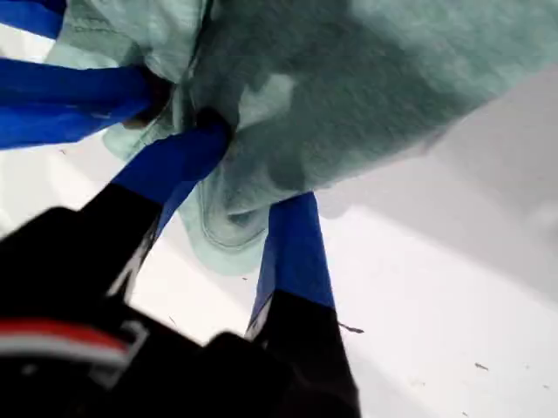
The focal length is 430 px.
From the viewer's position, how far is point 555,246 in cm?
13.5

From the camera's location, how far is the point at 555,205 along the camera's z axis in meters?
0.126

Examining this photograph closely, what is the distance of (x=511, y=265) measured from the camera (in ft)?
0.481
